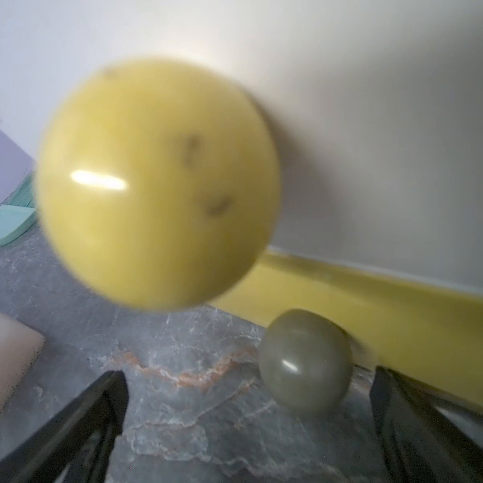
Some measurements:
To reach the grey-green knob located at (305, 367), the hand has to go right.
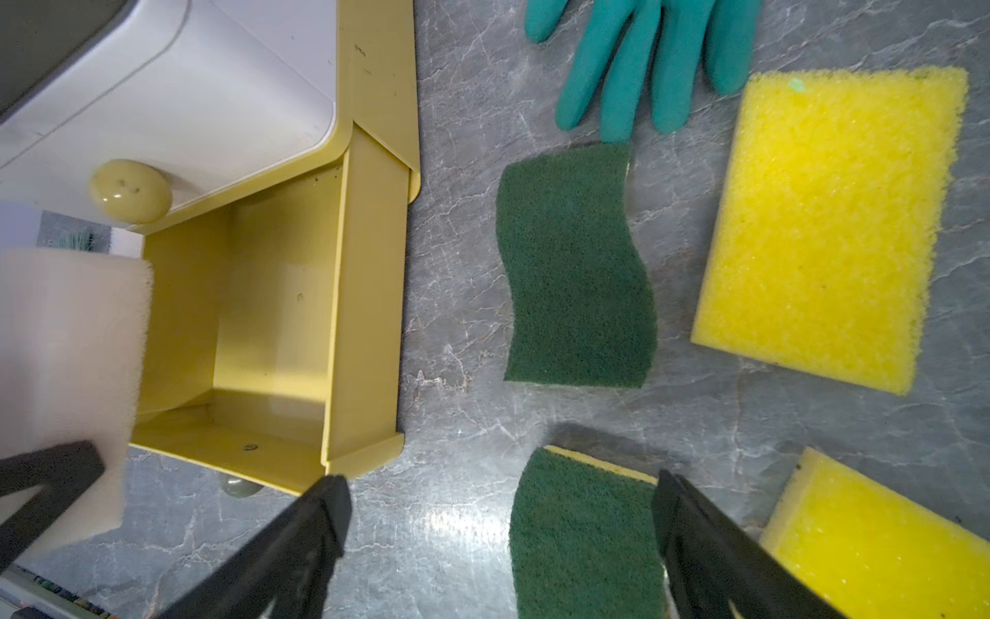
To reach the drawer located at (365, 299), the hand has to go left.
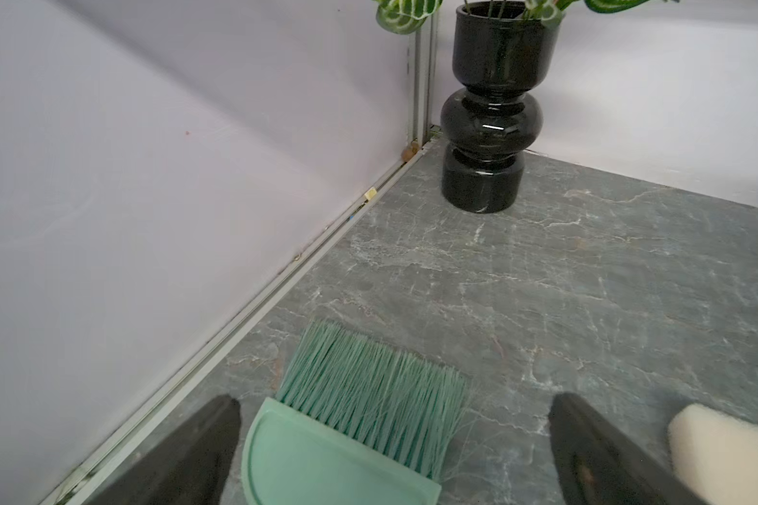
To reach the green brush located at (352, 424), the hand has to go left.
